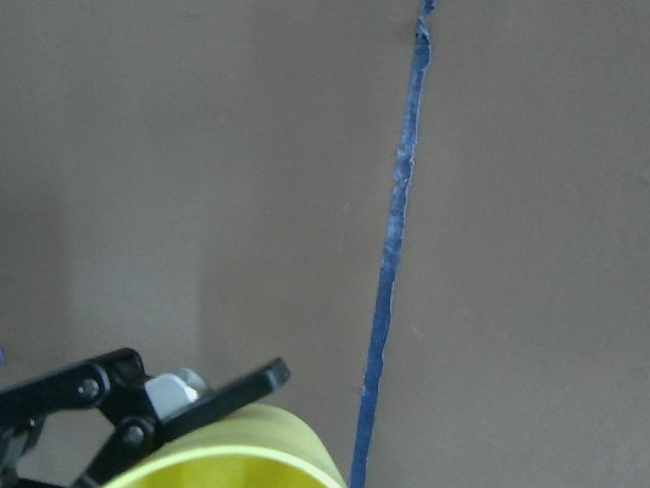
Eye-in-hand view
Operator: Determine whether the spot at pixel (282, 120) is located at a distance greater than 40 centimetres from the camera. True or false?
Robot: false
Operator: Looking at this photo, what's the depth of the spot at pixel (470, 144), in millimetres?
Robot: 274 millimetres
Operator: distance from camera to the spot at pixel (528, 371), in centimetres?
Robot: 29.1 centimetres
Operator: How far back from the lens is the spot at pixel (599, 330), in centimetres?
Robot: 27.1 centimetres
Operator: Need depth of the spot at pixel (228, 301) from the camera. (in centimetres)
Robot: 36.4 centimetres
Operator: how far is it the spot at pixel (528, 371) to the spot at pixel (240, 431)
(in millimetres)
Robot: 169 millimetres
